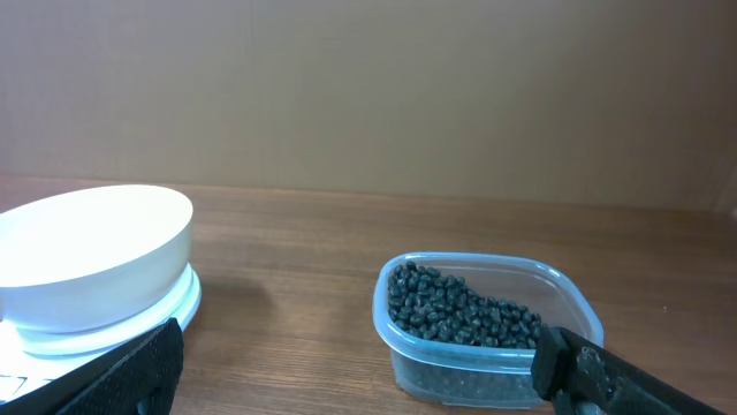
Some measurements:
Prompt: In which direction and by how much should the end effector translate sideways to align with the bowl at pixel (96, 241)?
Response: For the bowl at pixel (96, 241): 27.2 centimetres left.

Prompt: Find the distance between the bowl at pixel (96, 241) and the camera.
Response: Somewhere near 37.2 centimetres.

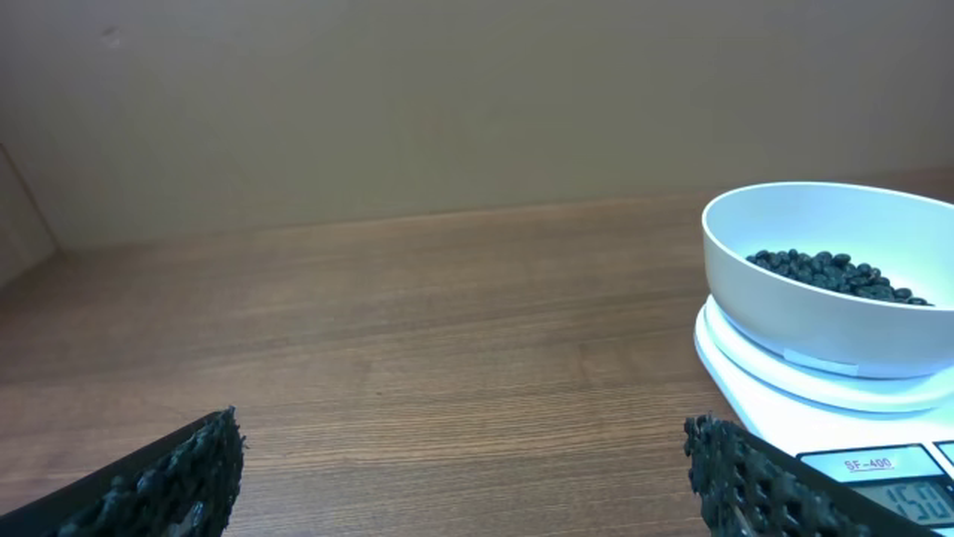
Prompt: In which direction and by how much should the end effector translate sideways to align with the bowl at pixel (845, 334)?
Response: For the bowl: 18.7 centimetres right.

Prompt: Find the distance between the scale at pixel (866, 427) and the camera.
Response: Somewhere near 25.9 centimetres.

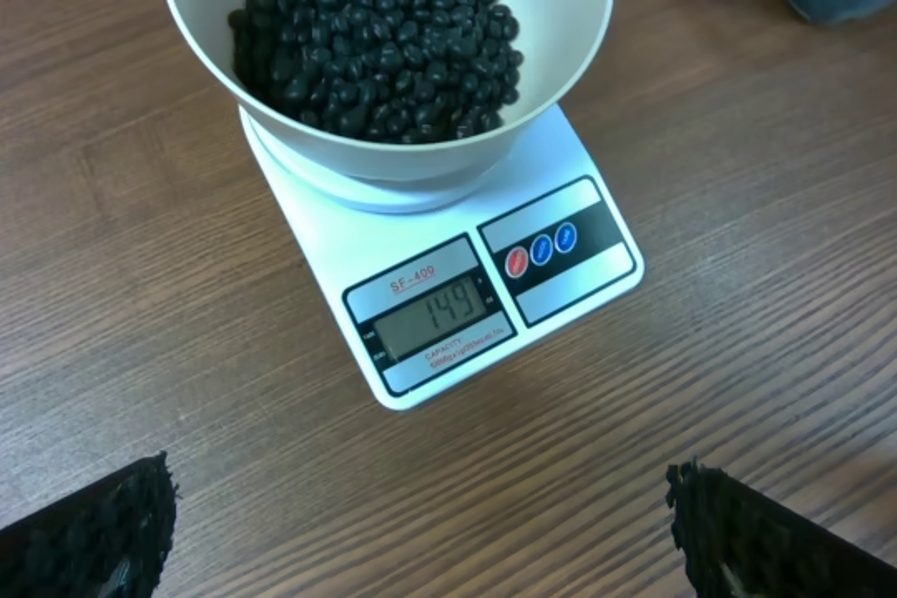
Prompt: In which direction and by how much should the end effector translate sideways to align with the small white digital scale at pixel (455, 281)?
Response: For the small white digital scale: 0.9 centimetres right.

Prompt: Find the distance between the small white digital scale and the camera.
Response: Somewhere near 25.7 centimetres.

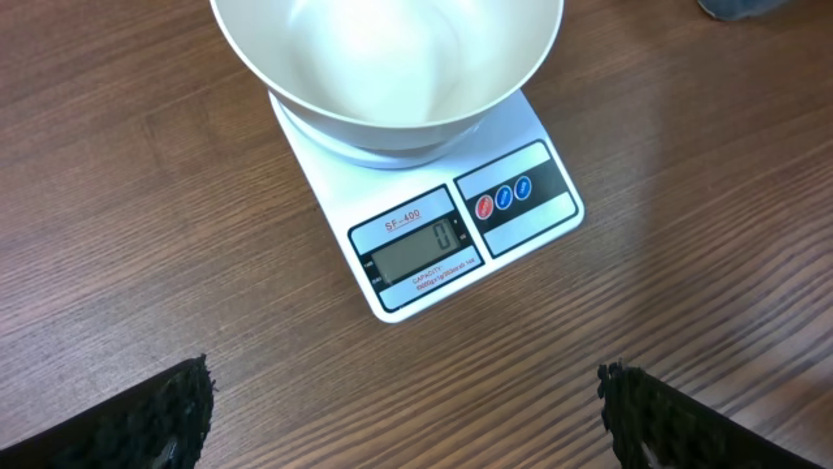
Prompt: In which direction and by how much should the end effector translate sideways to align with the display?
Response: For the display: 1.0 centimetres right.

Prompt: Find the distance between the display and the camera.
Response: Somewhere near 25.6 centimetres.

